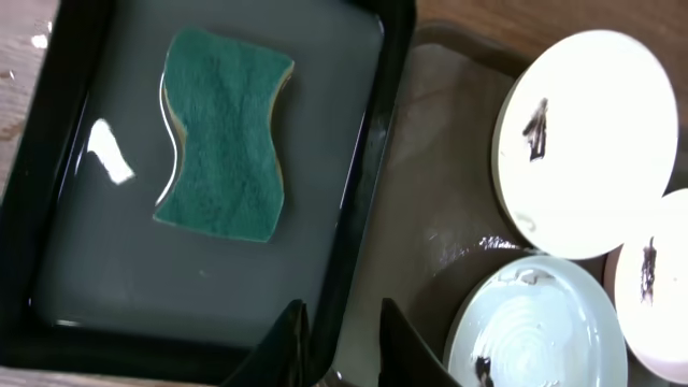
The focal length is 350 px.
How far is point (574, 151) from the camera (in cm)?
30.5
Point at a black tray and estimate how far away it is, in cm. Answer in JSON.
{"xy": [44, 343], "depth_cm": 19.2}
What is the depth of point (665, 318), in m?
0.352
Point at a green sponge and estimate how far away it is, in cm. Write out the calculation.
Location: (228, 74)
Endpoints: (216, 235), (230, 40)
Span in pixels = √((230 - 216)² + (235 - 40)²) = 196 px
Physical span ≈ 11.4 cm
Depth = focal length × physical span / span in pixels = 350 × 11.4 / 196 = 20.4 cm
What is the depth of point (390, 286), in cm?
26.8
